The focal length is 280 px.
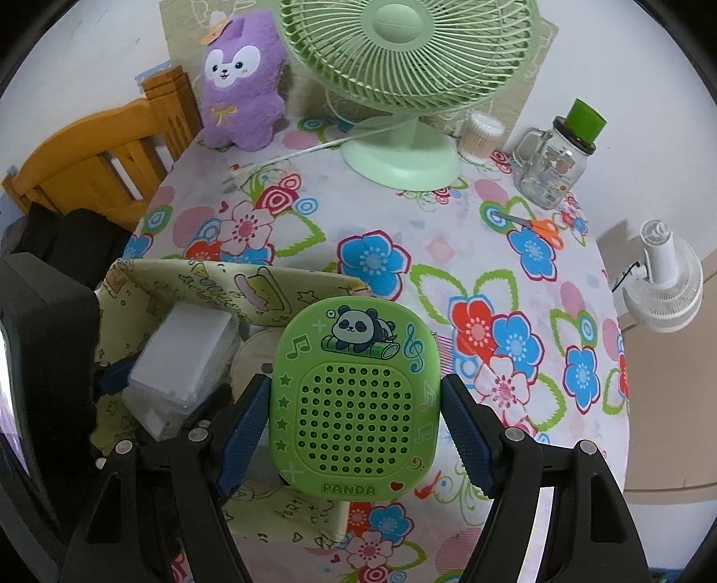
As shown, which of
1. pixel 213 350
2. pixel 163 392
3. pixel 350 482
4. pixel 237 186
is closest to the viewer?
pixel 350 482

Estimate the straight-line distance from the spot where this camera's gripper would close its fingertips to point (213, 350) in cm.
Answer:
9.8

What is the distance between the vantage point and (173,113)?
30.2cm

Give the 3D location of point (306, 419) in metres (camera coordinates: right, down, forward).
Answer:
(-0.020, 0.046, 0.106)

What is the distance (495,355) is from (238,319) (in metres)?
0.236

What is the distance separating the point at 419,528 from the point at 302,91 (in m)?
0.587

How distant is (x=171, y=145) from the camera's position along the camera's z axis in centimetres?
36.5

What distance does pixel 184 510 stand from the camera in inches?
1.64

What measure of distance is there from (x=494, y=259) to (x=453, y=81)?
0.203 metres

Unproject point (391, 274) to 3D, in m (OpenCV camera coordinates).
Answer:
(0.036, -0.033, 0.272)

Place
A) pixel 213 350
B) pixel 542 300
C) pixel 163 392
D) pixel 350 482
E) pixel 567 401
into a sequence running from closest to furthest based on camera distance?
1. pixel 350 482
2. pixel 163 392
3. pixel 213 350
4. pixel 567 401
5. pixel 542 300

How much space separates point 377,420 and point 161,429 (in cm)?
15.8

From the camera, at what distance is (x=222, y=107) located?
269mm

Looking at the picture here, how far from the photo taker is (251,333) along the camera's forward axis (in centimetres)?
21.4

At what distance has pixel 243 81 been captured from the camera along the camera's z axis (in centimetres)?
24.6

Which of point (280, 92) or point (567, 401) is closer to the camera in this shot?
point (567, 401)

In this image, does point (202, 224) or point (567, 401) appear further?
point (202, 224)

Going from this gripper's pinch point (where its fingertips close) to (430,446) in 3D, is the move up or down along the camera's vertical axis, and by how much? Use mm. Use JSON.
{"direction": "down", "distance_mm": 23}

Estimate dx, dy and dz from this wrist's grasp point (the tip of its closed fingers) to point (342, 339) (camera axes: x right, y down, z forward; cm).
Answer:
(-0.7, -2.3, -1.3)

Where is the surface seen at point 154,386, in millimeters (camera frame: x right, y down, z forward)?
(-126, 50, 133)

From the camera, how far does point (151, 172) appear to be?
1.408 feet

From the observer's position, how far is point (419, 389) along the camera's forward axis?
0.111 m

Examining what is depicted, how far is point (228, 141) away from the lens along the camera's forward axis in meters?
0.330

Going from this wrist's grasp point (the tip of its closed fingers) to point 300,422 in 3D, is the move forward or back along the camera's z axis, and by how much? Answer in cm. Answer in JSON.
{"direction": "back", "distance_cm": 2.4}

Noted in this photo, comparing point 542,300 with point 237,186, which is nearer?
point 542,300

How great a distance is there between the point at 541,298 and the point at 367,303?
0.267 metres

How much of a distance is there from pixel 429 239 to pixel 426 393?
22.1cm
